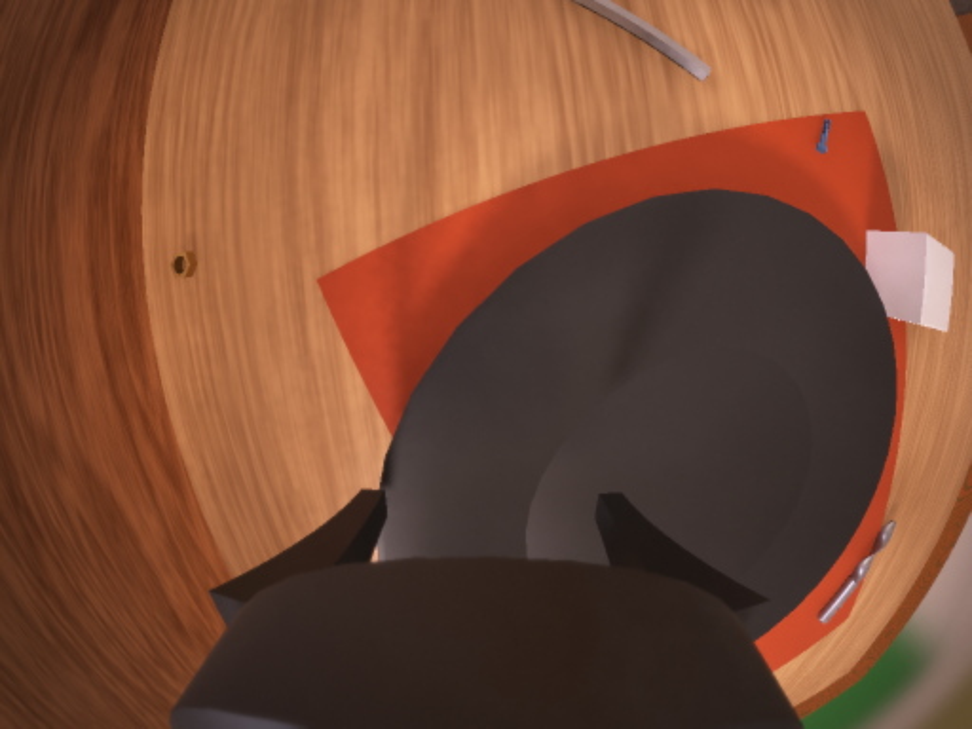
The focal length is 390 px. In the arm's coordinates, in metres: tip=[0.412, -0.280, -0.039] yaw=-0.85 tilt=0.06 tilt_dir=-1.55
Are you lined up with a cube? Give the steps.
Cube: at (902, 276)
Spot straight below the gripper: (489, 475)
Offset right in the image ~ 0.181 m
Offset up in the image ~ 0.082 m
Image right, in the arm's axes = (cos(yaw), sin(yaw)) = (cos(-0.85), sin(-0.85)) = (0.660, -0.751)
Image up, in the arm's axes = (-sin(yaw), cos(yaw)) = (0.751, 0.660)
Move = offset right * image right + offset up * image up = 0.181 * (0.660, -0.751) + 0.082 * (0.751, 0.660) = (0.181, -0.082) m
Goal = tip + move = (0.412, -0.280) + (0.181, -0.082) = (0.593, -0.362) m
Distance to move = sqrt(0.181**2 + (-0.082)**2) = 0.199 m
Lined up (within 0.02 m)? 0.199 >= 0.02, so no
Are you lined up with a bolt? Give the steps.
Bolt: at (824, 135)
Spot straight below the gripper: (489, 475)
Offset right in the image ~ 0.145 m
Offset up in the image ~ 0.139 m
Image right, in the arm's axes = (cos(yaw), sin(yaw)) = (cos(-0.85), sin(-0.85)) = (0.660, -0.751)
Image up, in the arm's axes = (-sin(yaw), cos(yaw)) = (0.751, 0.660)
Move = offset right * image right + offset up * image up = 0.145 * (0.660, -0.751) + 0.139 * (0.751, 0.660) = (0.200, -0.017) m
Goal = tip + move = (0.412, -0.280) + (0.200, -0.017) = (0.612, -0.297) m
Distance to move = sqrt(0.200**2 + (-0.017)**2) = 0.201 m
Lined up (within 0.02 m)? 0.201 >= 0.02, so no
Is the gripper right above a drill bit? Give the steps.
Drill bit: at (857, 576)
Spot straight below the gripper: (489, 475)
Offset right in the image ~ 0.291 m
Offset up in the image ~ -0.133 m
Image right, in the arm's axes = (cos(yaw), sin(yaw)) = (cos(-0.85), sin(-0.85)) = (0.660, -0.751)
Image up, in the arm's axes = (-sin(yaw), cos(yaw)) = (0.751, 0.660)
Move = offset right * image right + offset up * image up = 0.291 * (0.660, -0.751) + (-0.133) * (0.751, 0.660) = (0.092, -0.306) m
Goal = tip + move = (0.412, -0.280) + (0.092, -0.306) = (0.504, -0.586) m
Distance to move = sqrt(0.092**2 + (-0.306)**2) = 0.320 m
Lined up (within 0.02 m)? 0.320 >= 0.02, so no
